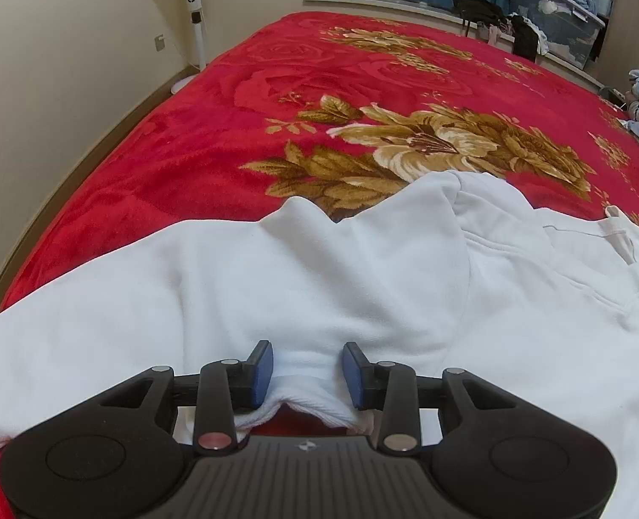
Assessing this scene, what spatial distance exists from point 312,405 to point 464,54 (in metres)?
1.019

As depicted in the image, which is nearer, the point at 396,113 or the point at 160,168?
the point at 160,168

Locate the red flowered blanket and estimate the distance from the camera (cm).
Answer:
(275, 95), 38.1 cm

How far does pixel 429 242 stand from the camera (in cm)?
18.8

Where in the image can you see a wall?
(63, 74)

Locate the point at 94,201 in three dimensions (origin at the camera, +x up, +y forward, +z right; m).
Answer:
(0.058, 0.241, -0.212)

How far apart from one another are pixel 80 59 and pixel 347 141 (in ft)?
4.483

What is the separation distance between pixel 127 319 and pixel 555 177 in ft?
1.580

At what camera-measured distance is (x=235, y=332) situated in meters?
0.151

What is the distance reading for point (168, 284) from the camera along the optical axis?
172mm

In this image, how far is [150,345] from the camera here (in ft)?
0.487

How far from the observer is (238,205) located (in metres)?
0.236

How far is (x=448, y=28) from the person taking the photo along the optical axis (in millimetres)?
1348

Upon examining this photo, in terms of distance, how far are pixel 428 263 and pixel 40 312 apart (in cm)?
26.2

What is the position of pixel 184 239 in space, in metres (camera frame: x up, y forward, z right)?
(0.013, 0.186, -0.084)

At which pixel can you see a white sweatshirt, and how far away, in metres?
[318, 286], 0.169 metres

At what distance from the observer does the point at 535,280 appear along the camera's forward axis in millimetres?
189

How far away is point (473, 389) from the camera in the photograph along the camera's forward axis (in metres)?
0.082

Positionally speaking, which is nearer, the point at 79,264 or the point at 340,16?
the point at 79,264

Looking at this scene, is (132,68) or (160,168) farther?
(132,68)
